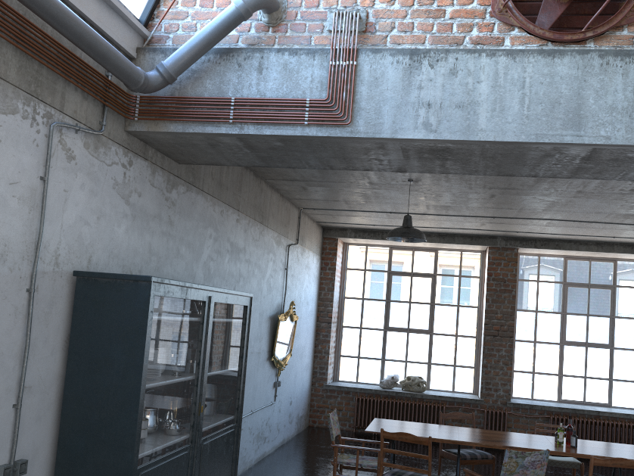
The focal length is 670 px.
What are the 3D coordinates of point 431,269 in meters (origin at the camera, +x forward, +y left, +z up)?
(13.66, -2.34, -0.63)

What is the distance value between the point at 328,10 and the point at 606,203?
17.6 ft

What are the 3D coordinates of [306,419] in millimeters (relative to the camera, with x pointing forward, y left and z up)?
(12692, 208, -3456)

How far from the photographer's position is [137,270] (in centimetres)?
556

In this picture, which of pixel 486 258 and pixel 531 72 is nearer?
pixel 531 72

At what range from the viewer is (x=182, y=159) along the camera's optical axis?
607cm

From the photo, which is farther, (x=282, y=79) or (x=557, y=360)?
(x=557, y=360)

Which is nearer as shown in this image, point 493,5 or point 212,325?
point 493,5

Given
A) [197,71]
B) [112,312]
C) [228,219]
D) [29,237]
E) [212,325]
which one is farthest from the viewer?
[228,219]

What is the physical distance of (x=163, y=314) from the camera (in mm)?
4739

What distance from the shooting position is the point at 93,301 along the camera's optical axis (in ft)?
14.8

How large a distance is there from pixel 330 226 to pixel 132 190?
7966 mm

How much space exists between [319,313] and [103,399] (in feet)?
29.3

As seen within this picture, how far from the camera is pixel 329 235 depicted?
13271 mm

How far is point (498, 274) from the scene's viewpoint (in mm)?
12637

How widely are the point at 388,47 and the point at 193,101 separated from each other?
4.98 feet

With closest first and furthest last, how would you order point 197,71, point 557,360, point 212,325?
point 197,71, point 212,325, point 557,360

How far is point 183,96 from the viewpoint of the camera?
5.14 metres

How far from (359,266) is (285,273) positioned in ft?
12.2

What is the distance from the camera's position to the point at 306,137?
4.99m

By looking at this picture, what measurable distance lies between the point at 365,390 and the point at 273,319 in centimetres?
364

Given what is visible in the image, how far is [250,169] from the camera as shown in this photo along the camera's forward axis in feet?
27.6

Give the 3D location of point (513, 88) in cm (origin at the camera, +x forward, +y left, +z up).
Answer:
(469, -137, 104)
